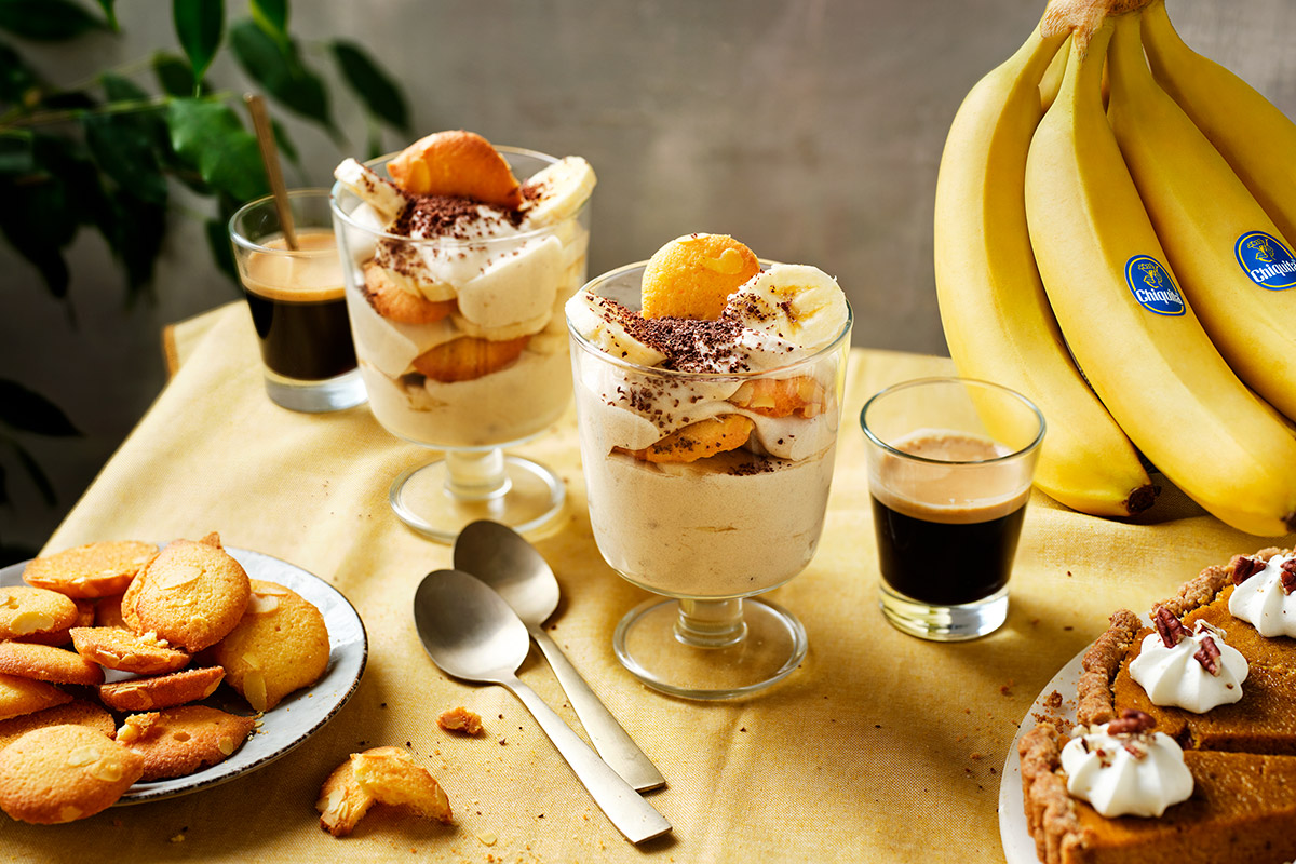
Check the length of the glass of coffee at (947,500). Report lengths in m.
0.09m
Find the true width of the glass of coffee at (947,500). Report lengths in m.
0.05m
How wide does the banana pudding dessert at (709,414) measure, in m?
0.08m
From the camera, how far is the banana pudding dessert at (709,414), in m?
0.48m
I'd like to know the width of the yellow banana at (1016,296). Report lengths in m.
0.04m
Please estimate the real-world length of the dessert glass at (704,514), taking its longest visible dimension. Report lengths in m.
0.14m
